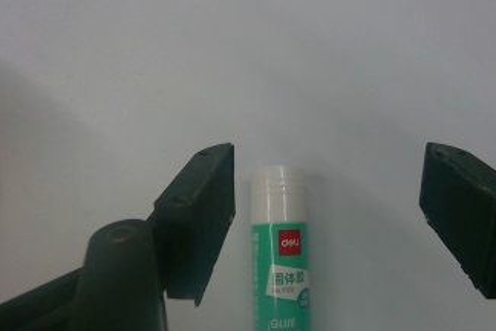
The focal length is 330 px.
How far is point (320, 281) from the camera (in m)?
0.158
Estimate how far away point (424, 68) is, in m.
0.187
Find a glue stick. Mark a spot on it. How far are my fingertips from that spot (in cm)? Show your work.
Where the fingertips would meet: at (324, 172), depth: about 11.2 cm
Glue stick: at (279, 212), depth: about 14.0 cm
Forward = object depth - fingertip depth = 14.0 - 11.2 = 2.8 cm
Right of the fingertips: about -1.6 cm
Down from the fingertips: about 1.9 cm
Distance = sqrt(forward^2 + right^2 + down^2) = sqrt(2.8^2 + (-1.6)^2 + 1.9^2) = 3.7 cm
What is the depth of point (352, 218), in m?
0.166
